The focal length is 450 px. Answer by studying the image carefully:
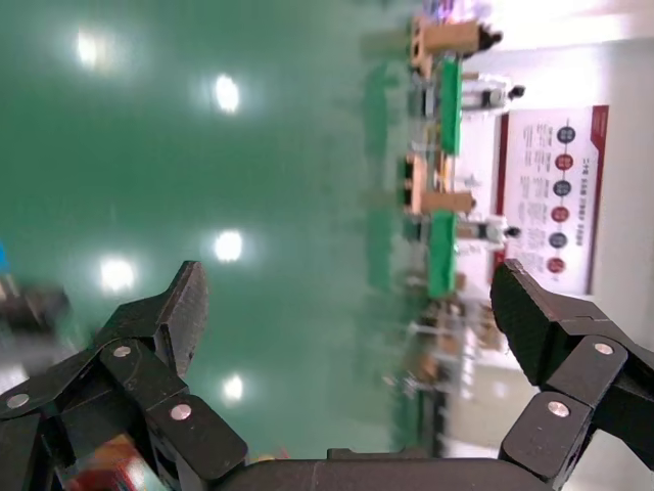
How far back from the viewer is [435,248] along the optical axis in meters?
8.124

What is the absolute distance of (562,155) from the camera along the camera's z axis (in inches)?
407.17

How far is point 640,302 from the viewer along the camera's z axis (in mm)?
9861

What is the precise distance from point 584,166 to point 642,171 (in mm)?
1113

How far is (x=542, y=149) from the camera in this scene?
1047.7 cm

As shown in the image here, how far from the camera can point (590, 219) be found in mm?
10239

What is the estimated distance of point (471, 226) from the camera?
852.4 cm

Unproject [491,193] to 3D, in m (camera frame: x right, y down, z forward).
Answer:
(3.990, -1.258, 10.940)

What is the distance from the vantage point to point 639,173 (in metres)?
9.724

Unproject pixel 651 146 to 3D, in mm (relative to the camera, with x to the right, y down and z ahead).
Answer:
(6934, -2110, 9602)

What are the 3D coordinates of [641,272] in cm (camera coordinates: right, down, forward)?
(688.9, 59.5, 982.2)

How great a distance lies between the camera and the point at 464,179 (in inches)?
438.38

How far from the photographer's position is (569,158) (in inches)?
405.52
